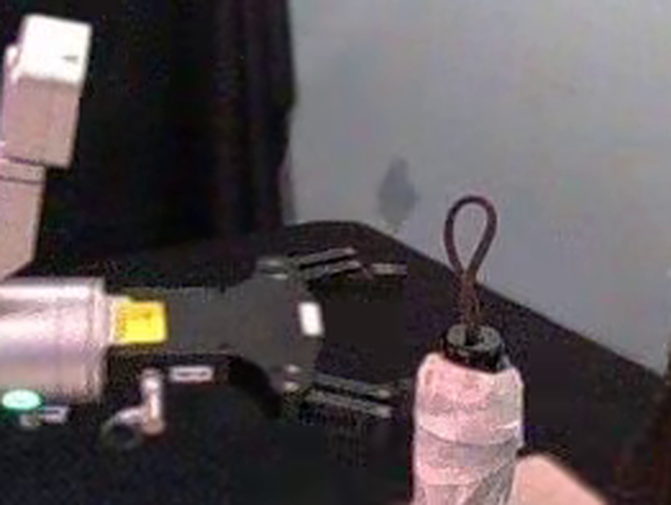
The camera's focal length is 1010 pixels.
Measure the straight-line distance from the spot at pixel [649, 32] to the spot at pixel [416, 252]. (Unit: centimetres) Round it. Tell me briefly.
That's roughly 34 centimeters.
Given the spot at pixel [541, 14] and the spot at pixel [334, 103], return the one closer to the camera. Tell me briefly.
That would be the spot at pixel [541, 14].
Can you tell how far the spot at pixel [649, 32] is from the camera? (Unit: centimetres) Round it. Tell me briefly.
About 66 centimeters.
